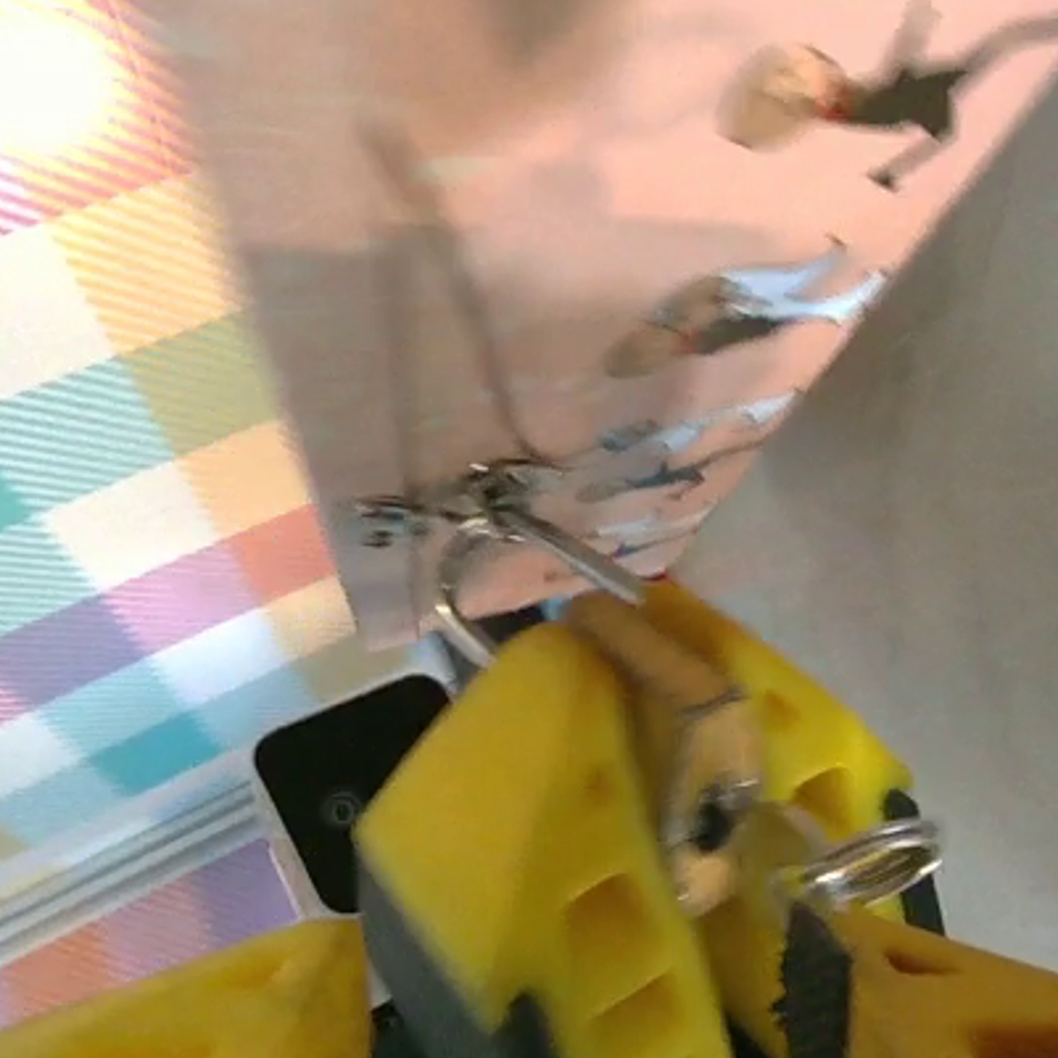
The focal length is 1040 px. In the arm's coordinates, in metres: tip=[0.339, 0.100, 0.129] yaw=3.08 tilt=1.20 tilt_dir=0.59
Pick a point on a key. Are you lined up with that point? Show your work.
Key: pixel (721, 806)
Where the gripper would land if it went straight down: right of the picture
Gap right in the picture ≈ -0.009 m
Gap up in the picture ≈ -0.013 m
Picture right, in the arm's axes = (cos(yaw), sin(yaw)) = (cos(3.08), sin(3.08)) = (-0.998, 0.062)
Picture up, in the arm's axes = (-sin(yaw), cos(yaw)) = (-0.062, -0.998)
Move = gap right · picture right + gap up · picture up = -0.009 · (-0.998, 0.062) + (-0.013) · (-0.062, -0.998) = (0.010, 0.012) m
Goal = tip + move = (0.339, 0.100) + (0.010, 0.012) = (0.349, 0.112) m
Length of the move = √(0.010² + 0.012²) = 0.016 m
Lined up (within 0.02 m)? 0.016 < 0.02, so yes
